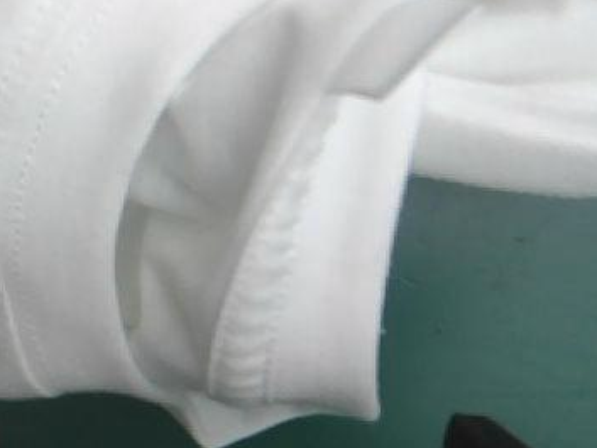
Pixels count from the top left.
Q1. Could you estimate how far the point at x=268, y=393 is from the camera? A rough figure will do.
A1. 5 inches

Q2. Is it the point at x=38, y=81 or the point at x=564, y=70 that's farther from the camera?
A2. The point at x=564, y=70

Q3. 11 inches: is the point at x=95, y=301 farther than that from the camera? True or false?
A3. False

